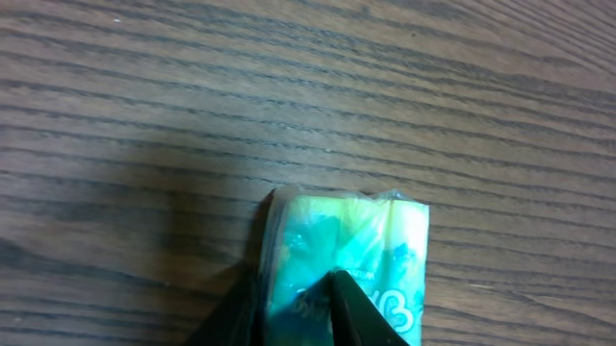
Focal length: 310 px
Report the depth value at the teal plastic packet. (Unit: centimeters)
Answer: 9.2 centimetres
